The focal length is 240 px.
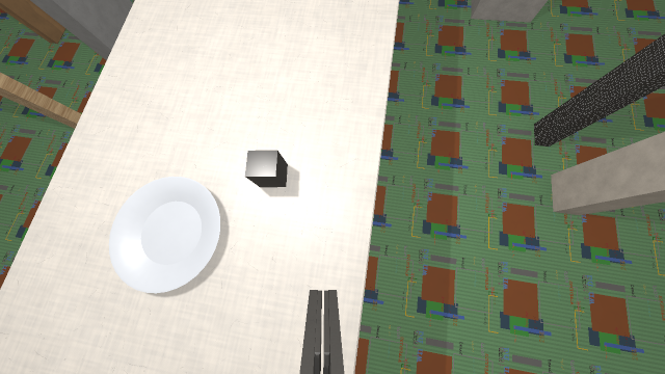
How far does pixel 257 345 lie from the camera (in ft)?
1.102

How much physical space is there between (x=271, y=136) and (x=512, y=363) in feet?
4.348

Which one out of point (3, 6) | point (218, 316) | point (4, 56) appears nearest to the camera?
point (218, 316)

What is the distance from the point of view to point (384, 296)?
1.107m

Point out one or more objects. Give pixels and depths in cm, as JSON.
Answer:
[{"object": "plate", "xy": [164, 234], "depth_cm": 38.1}, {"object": "block", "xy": [266, 168], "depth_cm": 34.0}]

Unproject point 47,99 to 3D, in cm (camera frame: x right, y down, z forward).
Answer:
(-137.7, -42.4, 117.1)

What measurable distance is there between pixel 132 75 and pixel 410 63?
1.365 metres

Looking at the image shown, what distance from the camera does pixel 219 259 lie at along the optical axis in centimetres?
37.0

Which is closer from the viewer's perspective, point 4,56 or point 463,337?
point 463,337

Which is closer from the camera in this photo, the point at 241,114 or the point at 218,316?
the point at 218,316

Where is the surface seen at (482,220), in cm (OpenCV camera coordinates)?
(72.1, 16.2, 116.4)

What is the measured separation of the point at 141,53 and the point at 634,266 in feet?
6.282

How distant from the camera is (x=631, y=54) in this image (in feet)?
4.389

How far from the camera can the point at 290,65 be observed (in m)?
0.453

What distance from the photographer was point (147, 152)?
0.426 metres

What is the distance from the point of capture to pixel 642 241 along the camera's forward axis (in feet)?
3.592

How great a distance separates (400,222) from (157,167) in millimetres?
1019

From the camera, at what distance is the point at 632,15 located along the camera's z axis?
1402 mm
